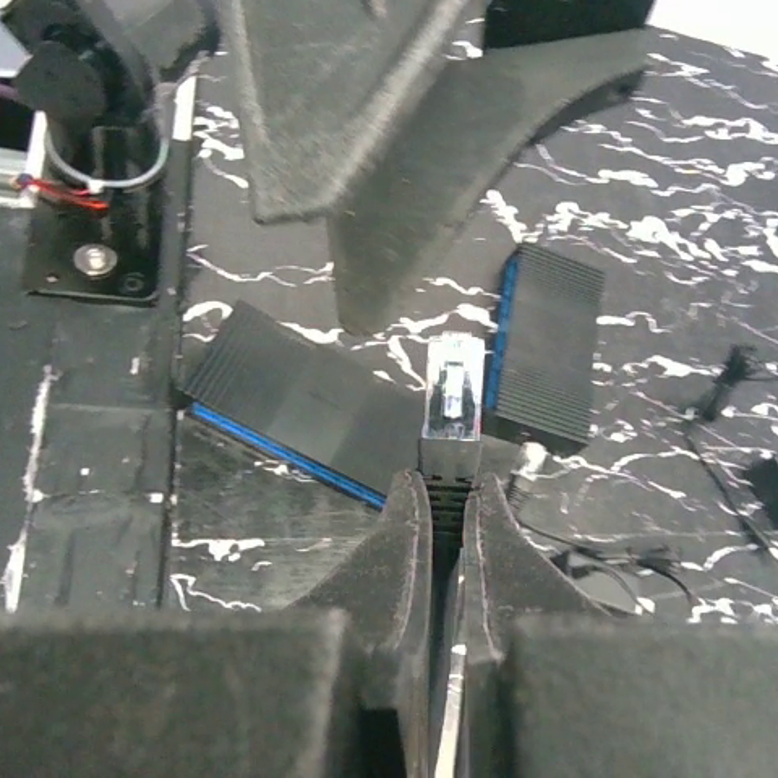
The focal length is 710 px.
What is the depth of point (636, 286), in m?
0.55
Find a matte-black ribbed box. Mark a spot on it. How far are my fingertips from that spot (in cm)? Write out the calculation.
Where the fingertips would meet: pixel (450, 486), depth ≈ 14.9 cm
Matte-black ribbed box: pixel (537, 397), depth ≈ 44.3 cm
Ahead = object depth - fingertip depth = 44.3 - 14.9 = 29.4 cm
Right of the fingertips ≈ 5.1 cm
Down from the fingertips ≈ -1.8 cm
Total distance = √(ahead² + right² + down²) = √(29.4² + 5.1² + (-1.8)²) = 29.9 cm
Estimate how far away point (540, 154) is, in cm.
56.8
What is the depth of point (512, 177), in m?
0.55
